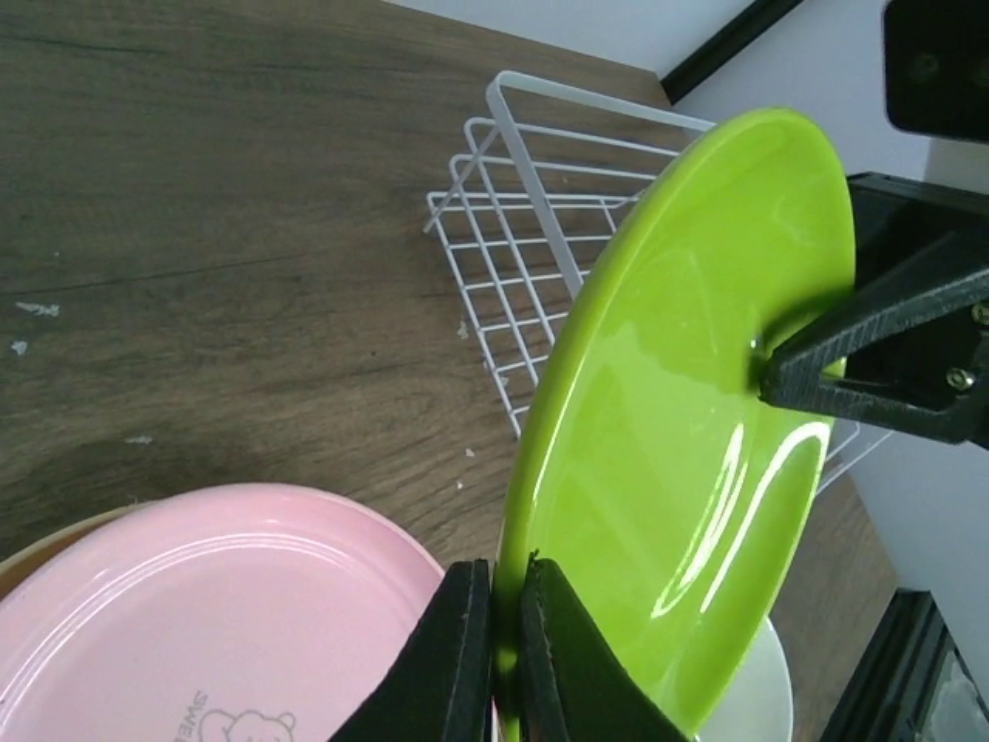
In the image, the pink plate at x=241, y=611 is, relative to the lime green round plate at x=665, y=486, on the left.
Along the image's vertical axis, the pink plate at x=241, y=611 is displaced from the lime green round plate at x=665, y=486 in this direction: down.
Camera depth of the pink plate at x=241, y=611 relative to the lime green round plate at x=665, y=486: farther.
